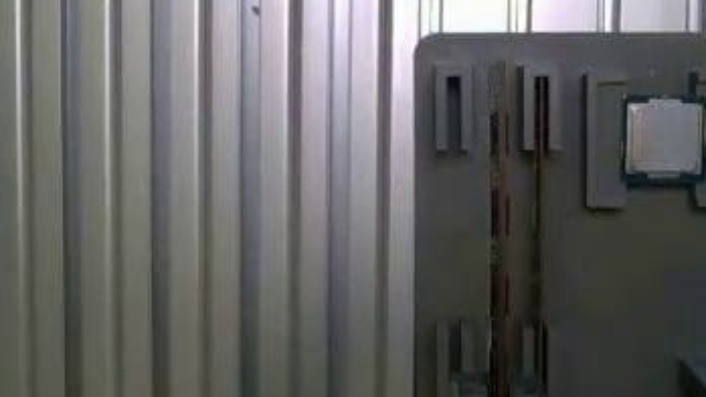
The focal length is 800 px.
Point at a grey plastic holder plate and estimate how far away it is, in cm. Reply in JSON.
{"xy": [654, 274], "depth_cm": 35.1}
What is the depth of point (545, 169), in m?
0.346
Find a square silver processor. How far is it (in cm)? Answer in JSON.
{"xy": [664, 126], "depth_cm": 33.5}
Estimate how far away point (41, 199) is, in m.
0.354
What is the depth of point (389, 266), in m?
0.357
